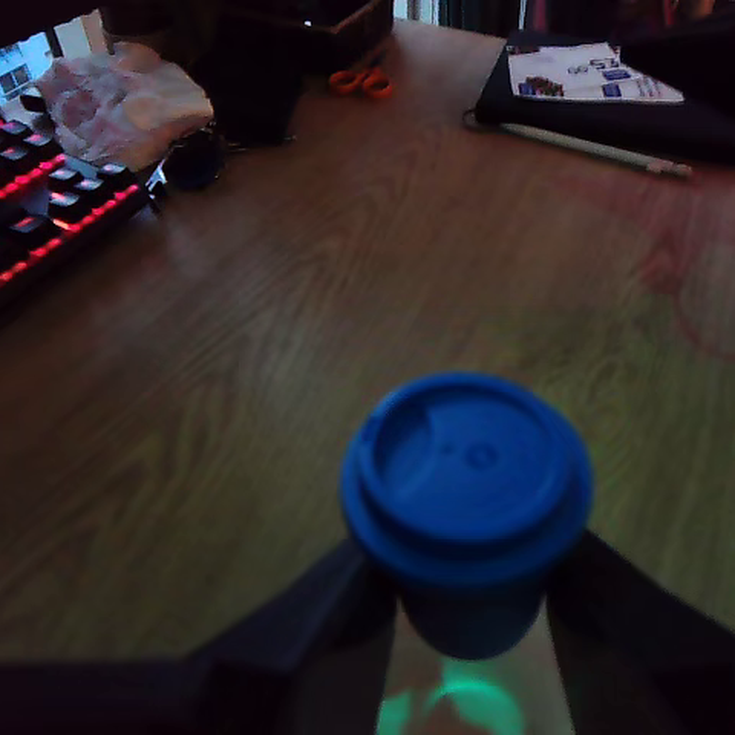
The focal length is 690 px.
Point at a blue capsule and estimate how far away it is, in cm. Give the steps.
Location: (466, 498)
Edges: (404, 600), (520, 387)
Span in pixels = sqrt((520 - 404)**2 + (600 - 387)**2) = 243 px
True span ~ 3.5 cm
Distance = focal length * true span / span in pixels = 690 * 3.5 / 243 = 9.9 cm
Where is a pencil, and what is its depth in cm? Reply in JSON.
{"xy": [597, 149], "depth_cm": 51.2}
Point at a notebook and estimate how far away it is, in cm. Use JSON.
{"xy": [604, 84], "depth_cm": 55.1}
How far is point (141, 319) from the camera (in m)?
0.384
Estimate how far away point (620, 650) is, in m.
0.080
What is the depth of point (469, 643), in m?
0.117
